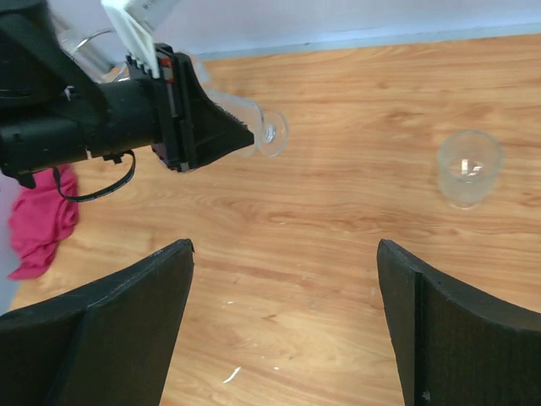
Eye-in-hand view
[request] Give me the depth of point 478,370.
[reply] It's about 6 centimeters away.
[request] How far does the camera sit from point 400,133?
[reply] Looks like 56 centimeters.
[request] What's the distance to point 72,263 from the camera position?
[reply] 77 centimeters, roughly.
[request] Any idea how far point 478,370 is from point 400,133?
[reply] Roughly 55 centimeters.
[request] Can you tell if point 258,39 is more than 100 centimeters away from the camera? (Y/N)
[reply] N
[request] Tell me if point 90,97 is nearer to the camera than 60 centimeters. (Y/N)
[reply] Y
